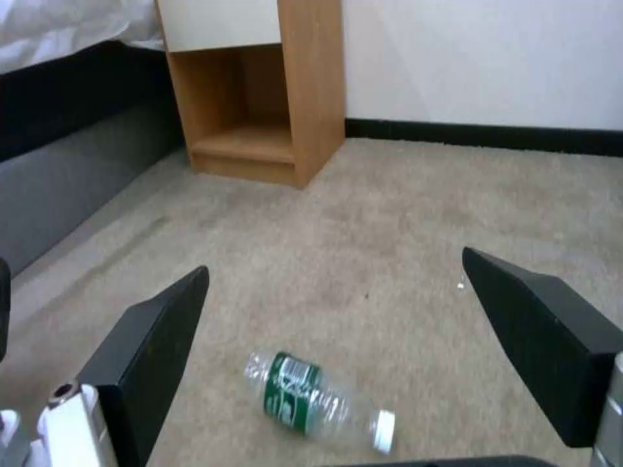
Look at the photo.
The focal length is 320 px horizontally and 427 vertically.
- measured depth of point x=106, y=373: 7.7 centimetres
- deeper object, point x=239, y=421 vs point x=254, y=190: point x=254, y=190
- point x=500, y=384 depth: 39.9 centimetres
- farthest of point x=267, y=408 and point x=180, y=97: point x=180, y=97
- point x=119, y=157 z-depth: 95.4 centimetres
